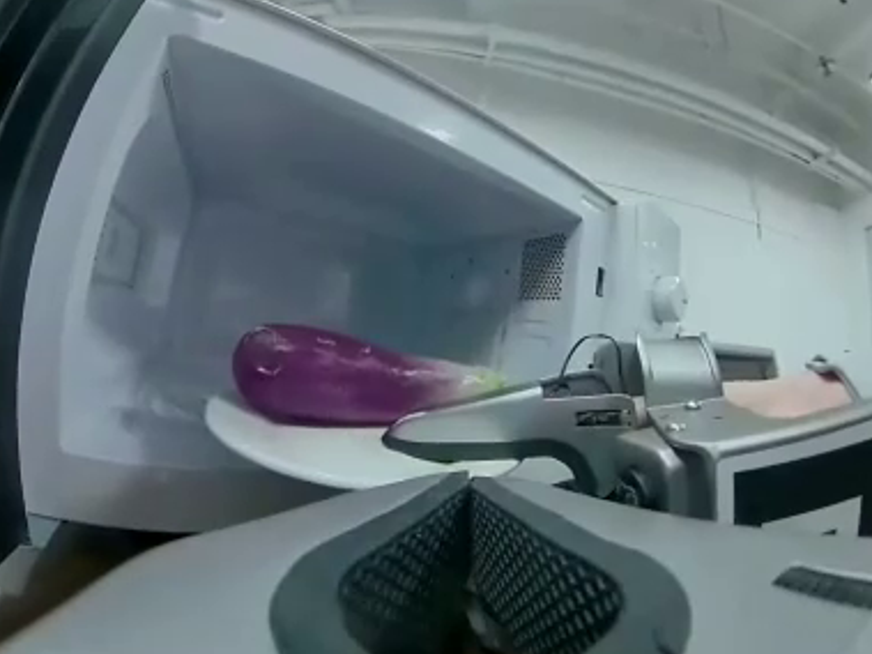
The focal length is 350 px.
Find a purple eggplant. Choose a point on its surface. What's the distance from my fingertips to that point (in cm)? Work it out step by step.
Where the fingertips would meet: at (500, 456), depth ≈ 11.0 cm
Purple eggplant: at (295, 371), depth ≈ 13.8 cm
Forward = object depth − fingertip depth = 13.8 − 11.0 = 2.8 cm
Right of the fingertips ≈ -8.6 cm
Down from the fingertips ≈ -2.1 cm
Straight-line distance = √(forward² + right² + down²) = √(2.8² + (-8.6)² + (-2.1)²) = 9.3 cm
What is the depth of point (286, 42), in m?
0.13
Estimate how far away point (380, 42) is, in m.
2.02
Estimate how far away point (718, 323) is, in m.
2.25
